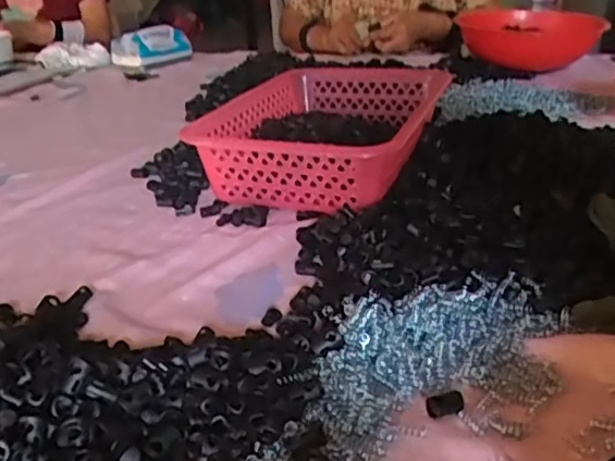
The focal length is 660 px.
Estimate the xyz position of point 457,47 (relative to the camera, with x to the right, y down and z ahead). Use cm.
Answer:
(29.5, -36.1, 128.9)

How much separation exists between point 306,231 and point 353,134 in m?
0.185

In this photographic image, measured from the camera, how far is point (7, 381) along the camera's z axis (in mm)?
344

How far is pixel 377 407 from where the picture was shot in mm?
368

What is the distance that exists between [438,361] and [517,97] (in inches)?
23.01

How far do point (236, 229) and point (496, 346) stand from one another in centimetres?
26.6

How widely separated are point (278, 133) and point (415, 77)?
0.583 feet

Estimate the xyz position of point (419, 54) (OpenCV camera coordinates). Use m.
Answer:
(0.209, -0.327, 1.221)

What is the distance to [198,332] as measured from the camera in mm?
447

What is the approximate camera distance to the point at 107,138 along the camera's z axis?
0.854m

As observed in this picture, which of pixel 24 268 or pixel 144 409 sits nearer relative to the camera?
pixel 144 409

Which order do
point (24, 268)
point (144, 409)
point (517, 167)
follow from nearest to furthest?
point (144, 409) < point (24, 268) < point (517, 167)

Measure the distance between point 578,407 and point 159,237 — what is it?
37.3 cm

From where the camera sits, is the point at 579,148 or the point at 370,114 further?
the point at 370,114

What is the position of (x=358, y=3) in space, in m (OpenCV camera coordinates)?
(0.101, -0.449, 1.297)

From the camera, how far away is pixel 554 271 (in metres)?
0.484

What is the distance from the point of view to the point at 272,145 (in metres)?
0.564

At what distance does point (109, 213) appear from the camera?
0.646 m

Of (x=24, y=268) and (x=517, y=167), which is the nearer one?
(x=24, y=268)

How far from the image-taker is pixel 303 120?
0.728 m

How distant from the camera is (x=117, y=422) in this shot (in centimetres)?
34.2

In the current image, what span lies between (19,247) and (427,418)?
1.324 feet

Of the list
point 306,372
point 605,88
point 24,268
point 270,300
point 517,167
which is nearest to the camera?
point 306,372
